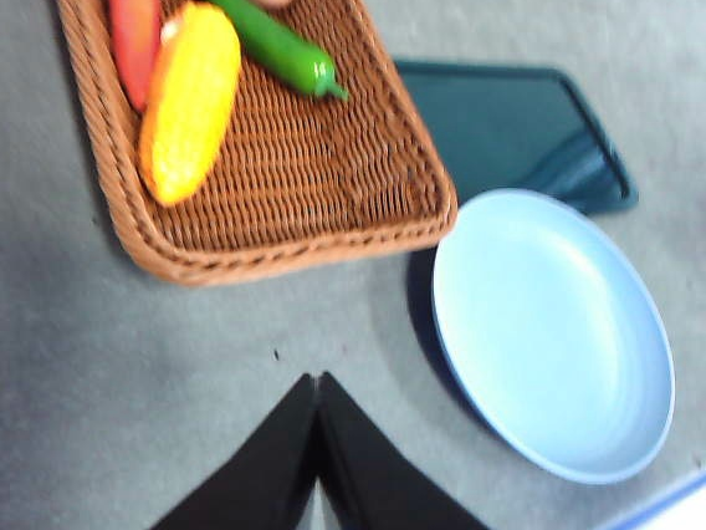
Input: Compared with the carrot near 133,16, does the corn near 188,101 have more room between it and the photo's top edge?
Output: yes
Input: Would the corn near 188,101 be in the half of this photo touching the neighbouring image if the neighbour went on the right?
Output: no
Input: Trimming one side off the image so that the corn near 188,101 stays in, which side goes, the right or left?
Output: right
